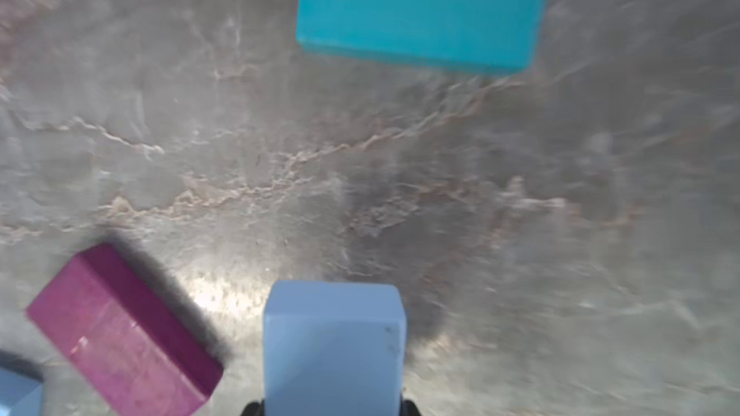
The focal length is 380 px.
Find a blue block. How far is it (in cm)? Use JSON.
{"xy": [333, 346], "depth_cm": 7.6}
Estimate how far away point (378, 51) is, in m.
0.098
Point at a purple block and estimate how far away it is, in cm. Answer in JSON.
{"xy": [124, 343], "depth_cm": 11.8}
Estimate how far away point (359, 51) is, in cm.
10.0
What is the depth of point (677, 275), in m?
0.113
